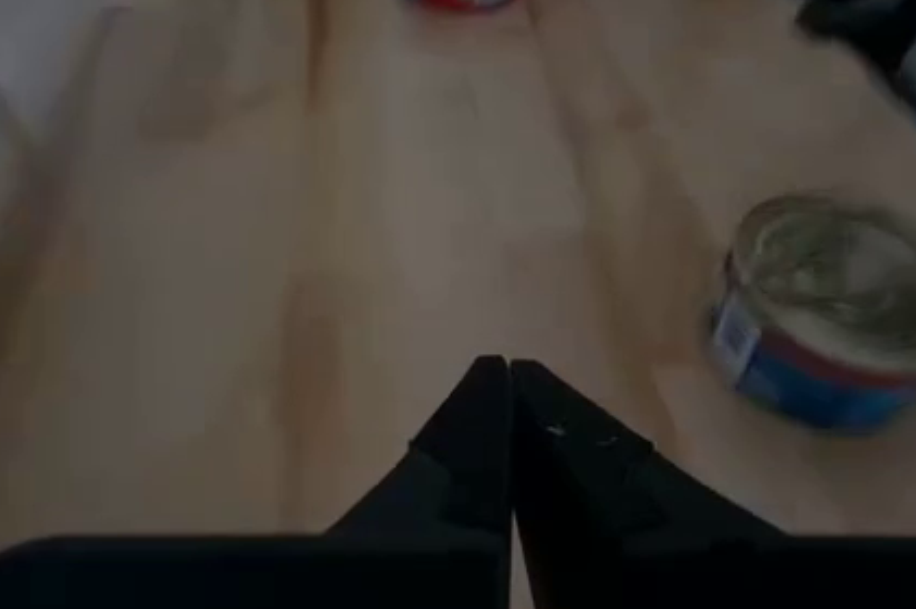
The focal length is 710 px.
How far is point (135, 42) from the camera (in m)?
0.430
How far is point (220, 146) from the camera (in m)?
0.360
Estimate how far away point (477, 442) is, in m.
0.076
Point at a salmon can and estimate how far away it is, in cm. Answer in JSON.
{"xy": [840, 314], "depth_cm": 23.8}
